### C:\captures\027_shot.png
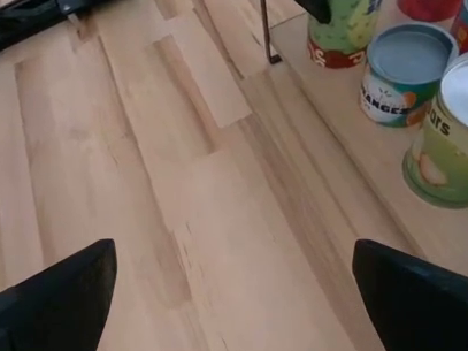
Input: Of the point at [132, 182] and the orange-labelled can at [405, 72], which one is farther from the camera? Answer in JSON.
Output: {"result": "point at [132, 182]"}
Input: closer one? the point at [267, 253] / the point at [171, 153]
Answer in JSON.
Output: {"result": "point at [267, 253]"}
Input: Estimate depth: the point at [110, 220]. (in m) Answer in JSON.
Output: {"result_m": 0.396}
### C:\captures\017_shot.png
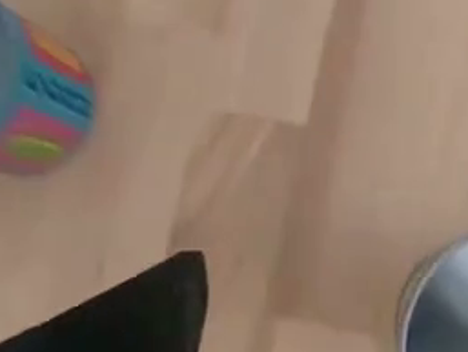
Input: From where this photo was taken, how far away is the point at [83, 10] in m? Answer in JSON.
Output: {"result_m": 0.285}
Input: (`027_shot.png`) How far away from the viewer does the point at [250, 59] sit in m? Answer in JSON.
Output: {"result_m": 0.469}
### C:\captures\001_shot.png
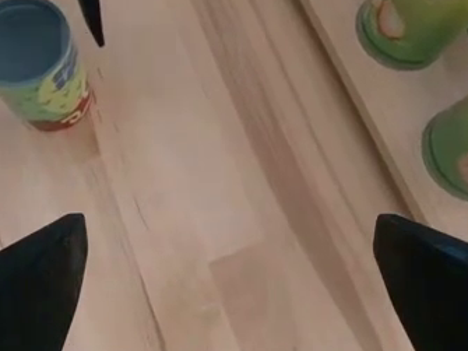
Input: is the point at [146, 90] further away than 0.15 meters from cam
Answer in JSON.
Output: {"result": true}
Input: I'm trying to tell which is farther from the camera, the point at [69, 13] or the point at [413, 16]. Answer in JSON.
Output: {"result": "point at [69, 13]"}
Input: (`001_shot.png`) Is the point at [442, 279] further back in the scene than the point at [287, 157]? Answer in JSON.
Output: {"result": false}
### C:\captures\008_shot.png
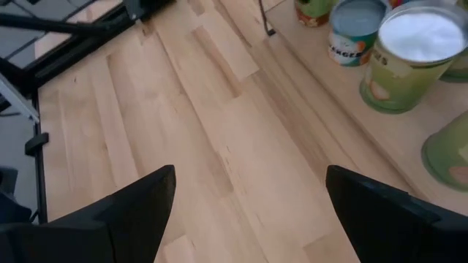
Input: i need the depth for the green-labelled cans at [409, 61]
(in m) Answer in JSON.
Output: {"result_m": 0.201}
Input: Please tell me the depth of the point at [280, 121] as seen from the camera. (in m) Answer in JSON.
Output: {"result_m": 0.369}
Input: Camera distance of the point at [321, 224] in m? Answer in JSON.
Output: {"result_m": 0.301}
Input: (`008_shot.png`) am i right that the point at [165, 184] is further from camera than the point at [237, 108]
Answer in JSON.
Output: {"result": false}
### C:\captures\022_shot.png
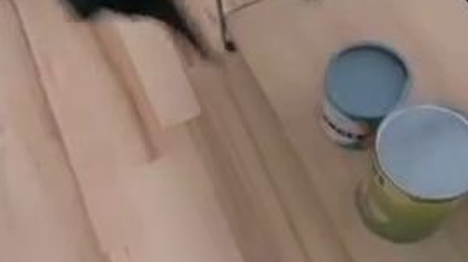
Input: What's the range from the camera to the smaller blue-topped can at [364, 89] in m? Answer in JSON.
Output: {"result_m": 0.431}
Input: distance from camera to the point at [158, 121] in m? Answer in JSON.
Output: {"result_m": 0.544}
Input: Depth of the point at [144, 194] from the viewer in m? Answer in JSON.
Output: {"result_m": 0.511}
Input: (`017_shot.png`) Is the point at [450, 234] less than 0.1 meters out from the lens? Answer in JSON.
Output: {"result": false}
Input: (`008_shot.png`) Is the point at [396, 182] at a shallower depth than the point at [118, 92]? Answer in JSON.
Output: {"result": true}
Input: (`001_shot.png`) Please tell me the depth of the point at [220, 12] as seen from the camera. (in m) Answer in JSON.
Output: {"result_m": 0.384}
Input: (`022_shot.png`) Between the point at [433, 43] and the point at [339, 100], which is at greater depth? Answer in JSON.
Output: {"result": "point at [433, 43]"}
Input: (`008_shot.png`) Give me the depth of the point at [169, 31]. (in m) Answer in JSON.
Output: {"result_m": 0.524}
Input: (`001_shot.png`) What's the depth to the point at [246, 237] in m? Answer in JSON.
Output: {"result_m": 0.338}
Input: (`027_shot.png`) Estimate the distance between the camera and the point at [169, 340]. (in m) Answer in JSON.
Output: {"result_m": 0.330}
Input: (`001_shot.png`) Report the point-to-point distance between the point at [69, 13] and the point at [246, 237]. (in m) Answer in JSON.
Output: {"result_m": 0.235}
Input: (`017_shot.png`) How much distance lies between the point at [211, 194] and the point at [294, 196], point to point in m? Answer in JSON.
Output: {"result_m": 0.034}
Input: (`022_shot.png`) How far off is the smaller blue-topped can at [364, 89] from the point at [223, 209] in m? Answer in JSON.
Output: {"result_m": 0.161}
